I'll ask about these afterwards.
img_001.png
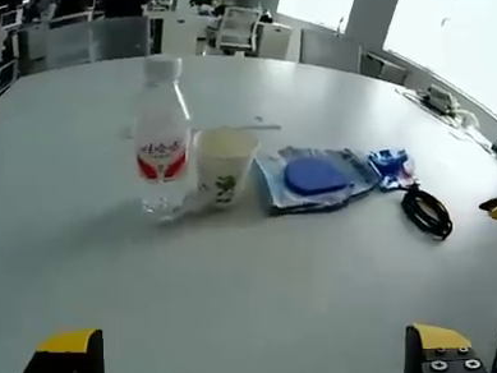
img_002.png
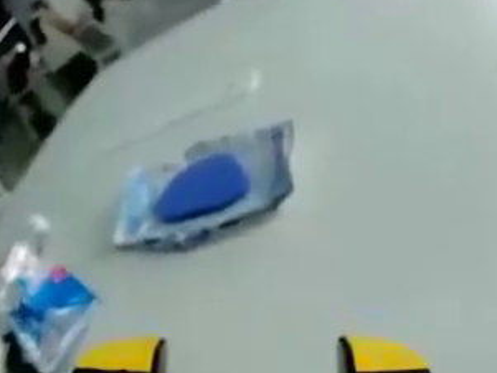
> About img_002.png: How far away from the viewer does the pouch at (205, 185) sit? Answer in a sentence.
The depth is 34.0 centimetres.
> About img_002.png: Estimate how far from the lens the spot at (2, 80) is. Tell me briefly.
Depth: 392.0 centimetres.
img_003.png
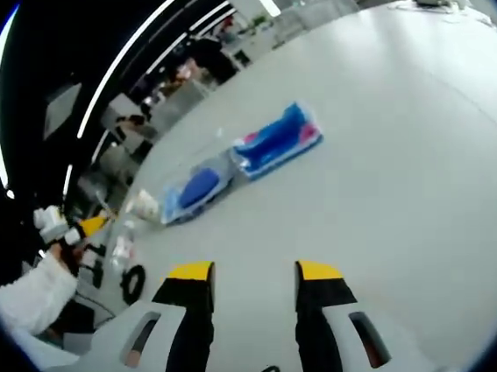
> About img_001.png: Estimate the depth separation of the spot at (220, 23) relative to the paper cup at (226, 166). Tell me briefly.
Something like 253.5 centimetres.
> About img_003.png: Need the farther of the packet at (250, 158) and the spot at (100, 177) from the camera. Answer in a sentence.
It would be the spot at (100, 177).
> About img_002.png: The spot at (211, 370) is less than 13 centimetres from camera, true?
No
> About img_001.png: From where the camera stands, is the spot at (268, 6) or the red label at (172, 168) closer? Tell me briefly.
Looks like the red label at (172, 168).
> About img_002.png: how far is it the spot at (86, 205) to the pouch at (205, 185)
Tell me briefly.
Straight line: 24.7 centimetres.
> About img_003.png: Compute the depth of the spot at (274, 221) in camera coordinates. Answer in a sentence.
Its depth is about 21.0 centimetres.
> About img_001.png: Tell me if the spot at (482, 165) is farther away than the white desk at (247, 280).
Yes
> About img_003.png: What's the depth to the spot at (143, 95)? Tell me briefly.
Close to 298.2 centimetres.
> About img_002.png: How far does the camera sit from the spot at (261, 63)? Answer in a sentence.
Its depth is about 49.4 centimetres.
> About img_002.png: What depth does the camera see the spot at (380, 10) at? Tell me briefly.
Depth: 43.6 centimetres.
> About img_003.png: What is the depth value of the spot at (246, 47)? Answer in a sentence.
That's 233.1 centimetres.
